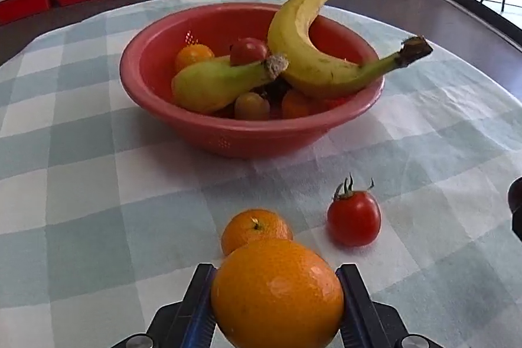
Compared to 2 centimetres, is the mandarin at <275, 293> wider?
Yes.

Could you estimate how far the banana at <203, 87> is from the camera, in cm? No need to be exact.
21 centimetres.

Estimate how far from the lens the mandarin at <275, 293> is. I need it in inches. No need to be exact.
4 inches.

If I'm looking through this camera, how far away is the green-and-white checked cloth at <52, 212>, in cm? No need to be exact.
22 centimetres.

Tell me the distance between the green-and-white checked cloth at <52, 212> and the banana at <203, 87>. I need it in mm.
135 millimetres.

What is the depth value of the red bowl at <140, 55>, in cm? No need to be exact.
26 centimetres.

